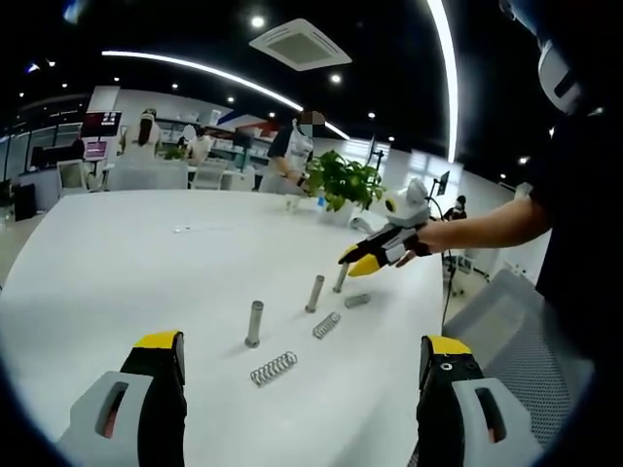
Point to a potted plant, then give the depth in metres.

(341, 181), 0.9 meters

